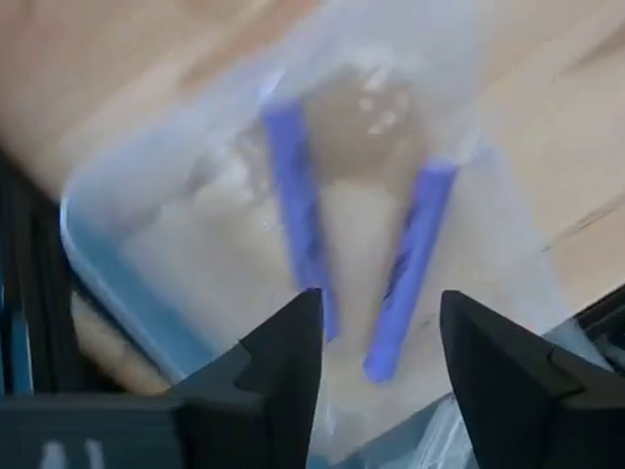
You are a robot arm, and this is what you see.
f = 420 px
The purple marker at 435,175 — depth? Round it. Around 20 centimetres.
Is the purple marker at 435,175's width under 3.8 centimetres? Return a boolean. True
